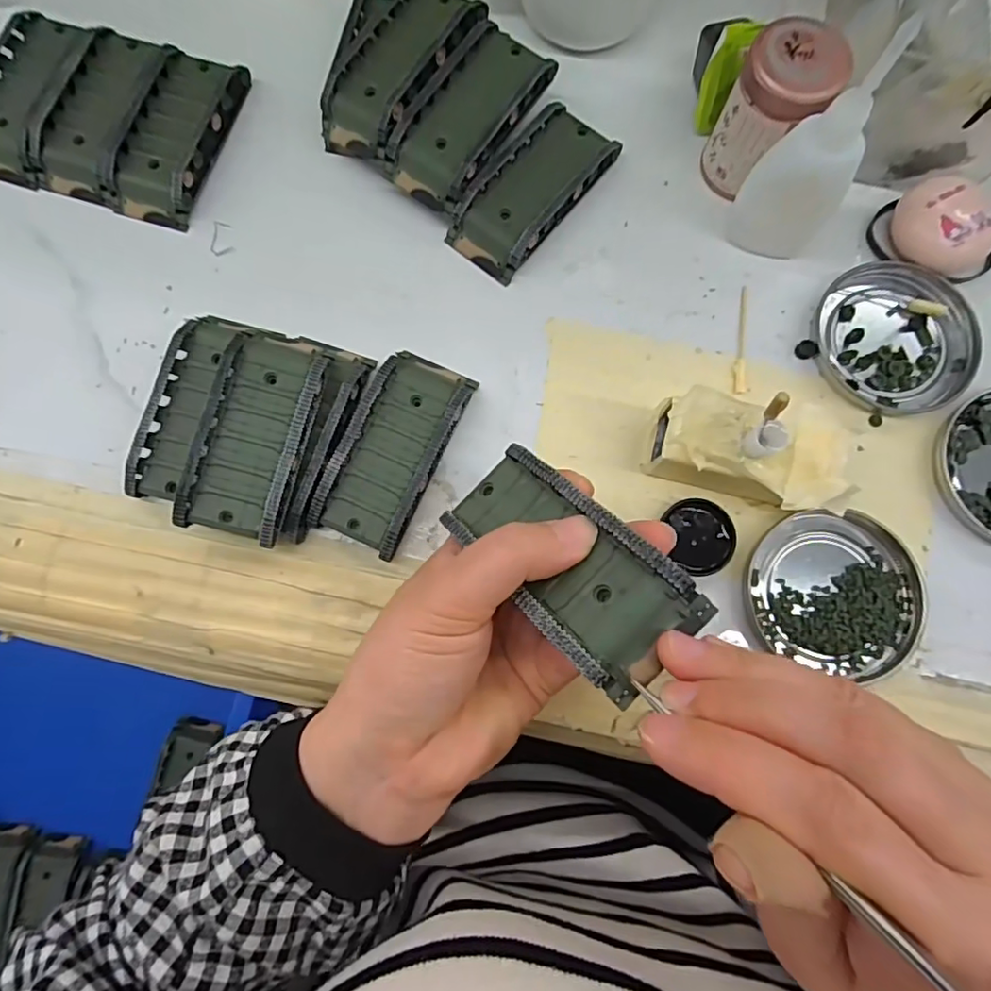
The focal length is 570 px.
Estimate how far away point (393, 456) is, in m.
0.265
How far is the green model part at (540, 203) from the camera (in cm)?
29.9
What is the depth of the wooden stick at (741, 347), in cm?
29.2
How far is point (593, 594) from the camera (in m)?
0.185
